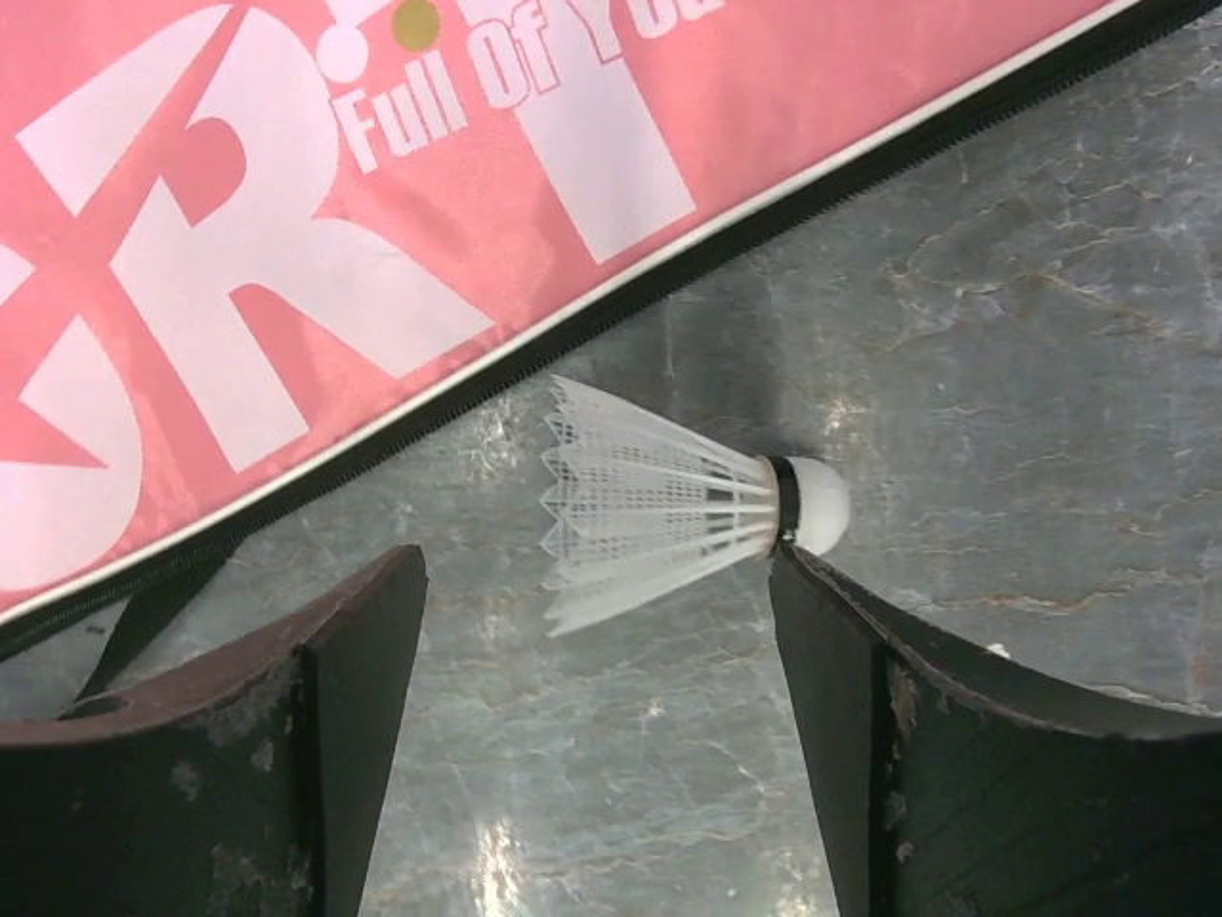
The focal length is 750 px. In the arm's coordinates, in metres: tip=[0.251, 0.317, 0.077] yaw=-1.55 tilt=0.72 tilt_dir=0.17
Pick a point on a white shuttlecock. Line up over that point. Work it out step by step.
White shuttlecock: at (655, 505)
Where the gripper would land: (618, 521)
Gap right in the image ≈ 0.009 m
Gap up in the image ≈ 0.004 m
Image right, in the arm's axes = (cos(yaw), sin(yaw)) = (cos(-1.55), sin(-1.55)) = (0.021, -1.000)
Image up, in the arm's axes = (-sin(yaw), cos(yaw)) = (1.000, 0.021)
Move = gap right × image right + gap up × image up = 0.009 × (0.021, -1.000) + 0.004 × (1.000, 0.021) = (0.004, -0.009) m
New position = tip + move = (0.251, 0.317) + (0.004, -0.009) = (0.255, 0.308) m
Distance to move = √(0.004² + (-0.009)²) = 0.010 m
Lined up before the move (within 0.02 m)? 0.010 < 0.02, so yes
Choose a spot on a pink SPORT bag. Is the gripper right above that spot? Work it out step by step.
Pink SPORT bag: at (302, 224)
Where the gripper would land: (618, 521)
Gap right in the image ≈ -0.079 m
Gap up in the image ≈ 0.074 m
Image right, in the arm's axes = (cos(yaw), sin(yaw)) = (cos(-1.55), sin(-1.55)) = (0.021, -1.000)
Image up, in the arm's axes = (-sin(yaw), cos(yaw)) = (1.000, 0.021)
Move = gap right × image right + gap up × image up = -0.079 × (0.021, -1.000) + 0.074 × (1.000, 0.021) = (0.072, 0.081) m
New position = tip + move = (0.251, 0.317) + (0.072, 0.081) = (0.323, 0.398) m
Distance to move = √(0.072² + 0.081²) = 0.108 m
Lined up (within 0.02 m)? 0.108 ≥ 0.02, so no
